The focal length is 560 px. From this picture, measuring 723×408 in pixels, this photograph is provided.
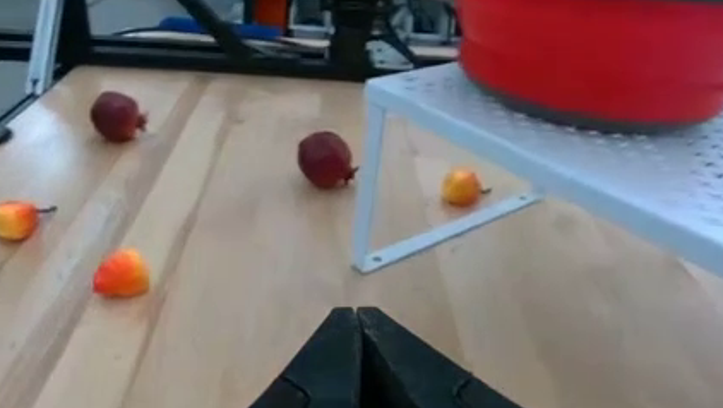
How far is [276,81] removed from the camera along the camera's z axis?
71.9cm

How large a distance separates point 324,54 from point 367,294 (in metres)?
0.471

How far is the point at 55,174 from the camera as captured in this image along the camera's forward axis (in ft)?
1.523

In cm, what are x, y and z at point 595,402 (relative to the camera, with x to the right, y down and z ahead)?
(12.9, 11.1, 31.7)

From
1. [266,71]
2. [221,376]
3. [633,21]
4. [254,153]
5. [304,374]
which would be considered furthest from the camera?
[266,71]

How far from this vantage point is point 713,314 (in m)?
0.400

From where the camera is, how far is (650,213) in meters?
0.227

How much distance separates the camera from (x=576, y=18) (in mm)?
242

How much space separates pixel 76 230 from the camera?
39.8 cm

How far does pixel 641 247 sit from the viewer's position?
46.3 cm

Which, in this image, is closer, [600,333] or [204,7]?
[600,333]

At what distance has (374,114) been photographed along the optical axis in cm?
33.2

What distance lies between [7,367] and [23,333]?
0.027 metres

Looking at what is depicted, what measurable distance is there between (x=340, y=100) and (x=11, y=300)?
449 millimetres

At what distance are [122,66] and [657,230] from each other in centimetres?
68.5

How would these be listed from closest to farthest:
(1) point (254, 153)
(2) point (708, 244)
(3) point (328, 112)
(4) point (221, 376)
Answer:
(2) point (708, 244) → (4) point (221, 376) → (1) point (254, 153) → (3) point (328, 112)

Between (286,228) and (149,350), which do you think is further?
(286,228)

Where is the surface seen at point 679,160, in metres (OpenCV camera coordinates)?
(0.143, -0.019, 0.270)

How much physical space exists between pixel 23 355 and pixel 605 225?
446 millimetres

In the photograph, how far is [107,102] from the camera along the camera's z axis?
1.689ft

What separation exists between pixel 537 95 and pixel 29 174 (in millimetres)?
417

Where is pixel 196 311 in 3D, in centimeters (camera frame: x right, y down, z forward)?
(-10.6, 6.8, 34.0)

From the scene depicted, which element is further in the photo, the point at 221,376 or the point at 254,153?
the point at 254,153
